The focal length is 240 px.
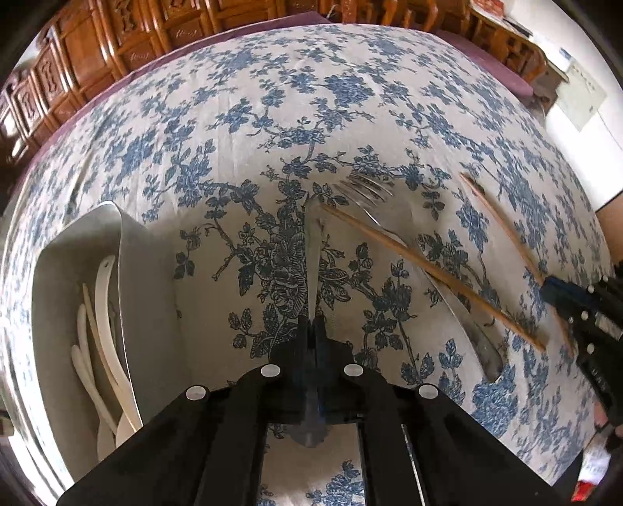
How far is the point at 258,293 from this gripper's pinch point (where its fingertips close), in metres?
0.04

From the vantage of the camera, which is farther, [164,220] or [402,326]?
[164,220]

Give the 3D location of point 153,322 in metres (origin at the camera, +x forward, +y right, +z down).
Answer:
(0.102, -0.082, 0.030)

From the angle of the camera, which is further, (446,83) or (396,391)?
(446,83)

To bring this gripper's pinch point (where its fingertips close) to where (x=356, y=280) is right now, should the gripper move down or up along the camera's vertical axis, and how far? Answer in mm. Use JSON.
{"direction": "up", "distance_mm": 26}

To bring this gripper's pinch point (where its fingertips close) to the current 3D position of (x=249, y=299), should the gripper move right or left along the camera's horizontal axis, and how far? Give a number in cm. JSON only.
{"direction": "left", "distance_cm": 3.6}

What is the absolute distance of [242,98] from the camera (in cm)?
19.6

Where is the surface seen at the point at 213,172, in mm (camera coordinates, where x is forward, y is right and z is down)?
(165, -76, -71)

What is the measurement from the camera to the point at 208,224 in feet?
0.50

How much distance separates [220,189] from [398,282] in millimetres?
137

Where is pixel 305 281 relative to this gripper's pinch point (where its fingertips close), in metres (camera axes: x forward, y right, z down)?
(0.008, -0.003, -0.025)

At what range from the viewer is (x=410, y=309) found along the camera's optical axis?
0.432ft

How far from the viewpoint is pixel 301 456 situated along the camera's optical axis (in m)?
0.11

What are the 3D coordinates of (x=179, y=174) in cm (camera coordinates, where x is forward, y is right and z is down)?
(16.7, -10.9, -7.5)

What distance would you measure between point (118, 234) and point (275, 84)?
0.21 meters

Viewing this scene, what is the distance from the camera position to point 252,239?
14.7 centimetres

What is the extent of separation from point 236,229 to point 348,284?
0.259 feet

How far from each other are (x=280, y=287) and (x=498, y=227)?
173mm

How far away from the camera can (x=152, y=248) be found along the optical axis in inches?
4.77

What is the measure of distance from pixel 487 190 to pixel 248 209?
0.641 ft

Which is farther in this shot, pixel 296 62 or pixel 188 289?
pixel 296 62

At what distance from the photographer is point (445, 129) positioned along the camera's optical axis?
0.587 ft

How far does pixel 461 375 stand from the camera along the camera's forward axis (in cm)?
11.8

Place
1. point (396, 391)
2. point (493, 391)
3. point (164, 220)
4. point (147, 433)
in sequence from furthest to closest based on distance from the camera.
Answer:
point (164, 220)
point (493, 391)
point (396, 391)
point (147, 433)

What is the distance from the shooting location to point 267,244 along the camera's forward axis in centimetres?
14.6

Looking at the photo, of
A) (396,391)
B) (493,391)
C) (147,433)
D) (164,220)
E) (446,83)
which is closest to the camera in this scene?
(147,433)

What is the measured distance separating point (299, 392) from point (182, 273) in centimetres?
11.2
